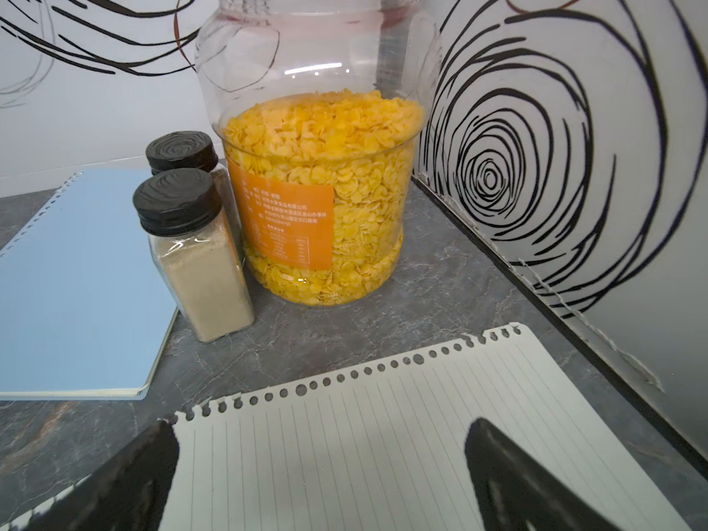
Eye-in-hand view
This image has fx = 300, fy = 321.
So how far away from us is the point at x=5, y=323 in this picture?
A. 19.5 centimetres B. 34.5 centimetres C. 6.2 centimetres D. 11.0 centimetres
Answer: A
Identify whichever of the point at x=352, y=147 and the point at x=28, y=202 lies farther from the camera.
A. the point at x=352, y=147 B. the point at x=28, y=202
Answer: B
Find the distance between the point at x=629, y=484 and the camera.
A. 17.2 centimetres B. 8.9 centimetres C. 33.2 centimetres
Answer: A
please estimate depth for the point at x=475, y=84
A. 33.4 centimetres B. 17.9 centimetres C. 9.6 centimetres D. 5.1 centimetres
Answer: A
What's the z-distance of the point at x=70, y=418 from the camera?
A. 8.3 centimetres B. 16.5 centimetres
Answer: B
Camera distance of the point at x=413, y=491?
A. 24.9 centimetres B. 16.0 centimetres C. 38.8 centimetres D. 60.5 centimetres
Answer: B
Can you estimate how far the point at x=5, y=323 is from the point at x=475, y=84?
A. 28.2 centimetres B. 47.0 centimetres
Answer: B
